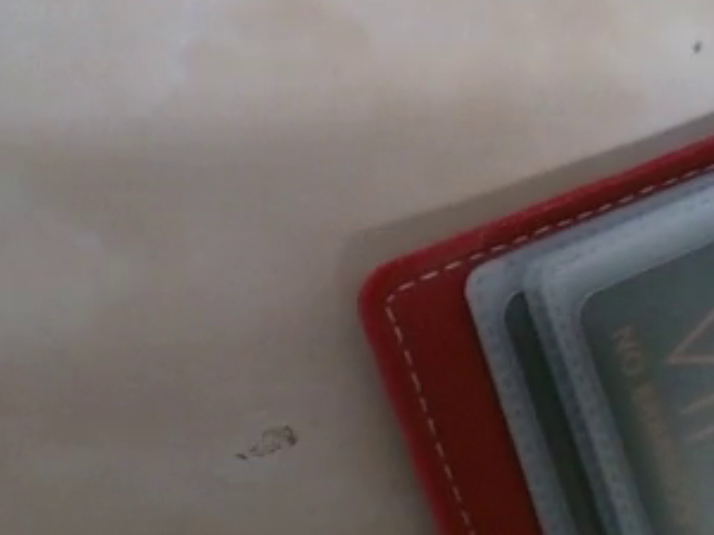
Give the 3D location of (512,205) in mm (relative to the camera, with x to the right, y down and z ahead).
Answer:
(19, -8, 118)

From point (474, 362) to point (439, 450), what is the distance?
0.01m

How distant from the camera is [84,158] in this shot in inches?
4.23

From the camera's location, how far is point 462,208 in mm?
117

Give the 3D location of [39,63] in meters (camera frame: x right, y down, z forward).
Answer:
(-0.036, -0.023, 0.106)

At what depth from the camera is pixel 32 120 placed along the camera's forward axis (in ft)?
0.35

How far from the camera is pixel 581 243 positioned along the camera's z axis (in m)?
0.11

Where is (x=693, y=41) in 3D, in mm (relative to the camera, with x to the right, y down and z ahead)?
(42, -28, 122)

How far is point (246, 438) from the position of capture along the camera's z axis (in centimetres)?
11.3

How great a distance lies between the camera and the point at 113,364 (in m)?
0.11

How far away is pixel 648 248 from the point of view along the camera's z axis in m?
0.11

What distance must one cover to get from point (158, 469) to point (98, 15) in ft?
0.18

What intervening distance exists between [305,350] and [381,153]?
1.01 inches

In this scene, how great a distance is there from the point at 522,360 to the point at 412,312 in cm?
1.4

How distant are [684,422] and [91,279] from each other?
7.3 centimetres

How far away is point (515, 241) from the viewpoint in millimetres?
116

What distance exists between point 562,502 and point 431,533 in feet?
0.06

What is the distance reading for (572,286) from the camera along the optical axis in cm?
11.1
